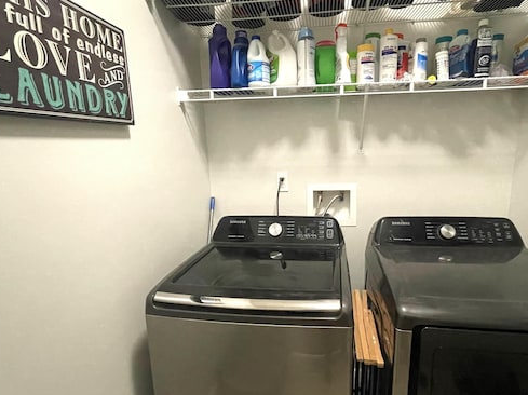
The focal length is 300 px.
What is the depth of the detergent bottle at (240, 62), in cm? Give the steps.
Endpoints: (239, 29), (238, 88)
True size ≈ 26.3 cm
Size in pixels = √((239 - 238)² + (88 - 29)²) = 59 px
Depth = focal length · true size / size in pixels = 300 · 26.3 / 59 = 133.7 cm
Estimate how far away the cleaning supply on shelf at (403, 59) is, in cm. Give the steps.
Endpoints: (401, 33), (403, 80)
True size ≈ 21.3 cm
Size in pixels = √((403 - 401)² + (80 - 33)²) = 47 px
Depth = focal length · true size / size in pixels = 300 · 21.3 / 47 = 136.0 cm
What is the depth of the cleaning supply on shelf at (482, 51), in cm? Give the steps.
Endpoints: (485, 18), (481, 77)
True size ≈ 24.3 cm
Size in pixels = √((485 - 481)² + (77 - 18)²) = 59 px
Depth = focal length · true size / size in pixels = 300 · 24.3 / 59 = 123.6 cm
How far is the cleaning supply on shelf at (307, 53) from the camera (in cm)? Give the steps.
Endpoints: (305, 27), (306, 86)
True size ≈ 26.3 cm
Size in pixels = √((306 - 305)² + (86 - 27)²) = 59 px
Depth = focal length · true size / size in pixels = 300 · 26.3 / 59 = 133.7 cm
